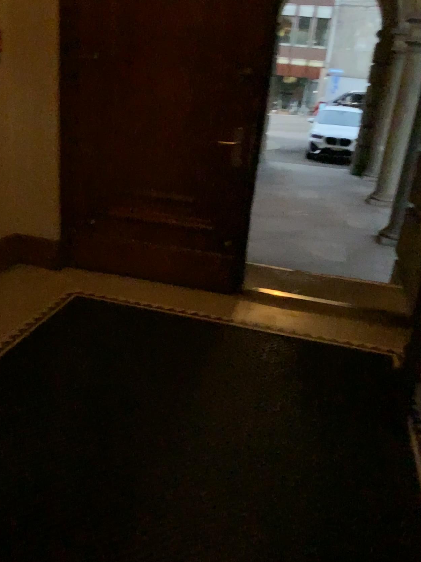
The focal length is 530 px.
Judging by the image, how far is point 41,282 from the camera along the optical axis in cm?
357

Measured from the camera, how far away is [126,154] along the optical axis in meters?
3.57

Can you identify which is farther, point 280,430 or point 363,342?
point 363,342

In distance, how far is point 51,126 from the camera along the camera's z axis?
3.57 metres

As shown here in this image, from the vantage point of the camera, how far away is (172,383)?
262 cm

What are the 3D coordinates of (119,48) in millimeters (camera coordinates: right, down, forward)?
(-578, -1472, 3340)

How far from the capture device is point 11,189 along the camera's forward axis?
368 cm

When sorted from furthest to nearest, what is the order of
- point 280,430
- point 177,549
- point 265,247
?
point 265,247, point 280,430, point 177,549

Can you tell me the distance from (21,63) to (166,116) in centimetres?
101

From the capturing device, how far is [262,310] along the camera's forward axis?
3.52 m

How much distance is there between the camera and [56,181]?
369cm

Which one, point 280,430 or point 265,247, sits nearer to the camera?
point 280,430

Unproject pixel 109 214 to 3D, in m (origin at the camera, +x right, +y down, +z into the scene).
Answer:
(-0.72, -0.47, 3.74)

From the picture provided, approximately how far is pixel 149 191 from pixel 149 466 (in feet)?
6.82

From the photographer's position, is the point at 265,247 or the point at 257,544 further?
the point at 265,247

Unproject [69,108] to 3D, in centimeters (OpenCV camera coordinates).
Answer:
(-95, -116, 354)

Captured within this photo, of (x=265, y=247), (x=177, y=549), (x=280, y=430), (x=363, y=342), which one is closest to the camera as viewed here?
(x=177, y=549)

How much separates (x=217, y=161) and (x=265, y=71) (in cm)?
62

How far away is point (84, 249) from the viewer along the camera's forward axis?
152 inches

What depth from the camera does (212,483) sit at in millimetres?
1999

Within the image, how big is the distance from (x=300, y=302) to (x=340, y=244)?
5.04 ft

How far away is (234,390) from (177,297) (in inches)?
43.8

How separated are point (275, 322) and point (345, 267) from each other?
1.37m
